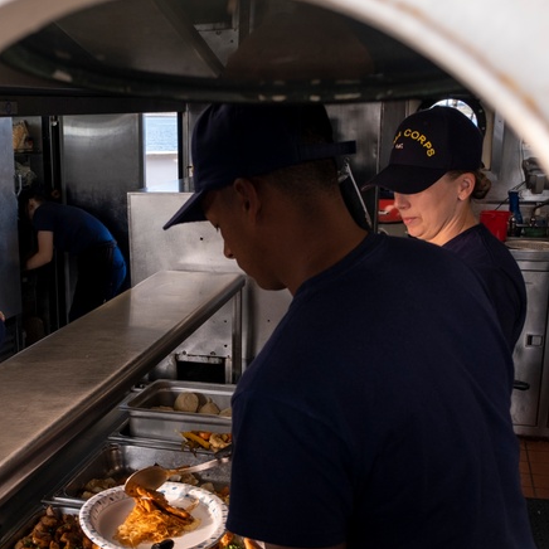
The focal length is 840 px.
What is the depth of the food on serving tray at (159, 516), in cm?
221.1
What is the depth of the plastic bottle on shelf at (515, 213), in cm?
613.3
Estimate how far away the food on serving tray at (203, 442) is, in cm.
286.9
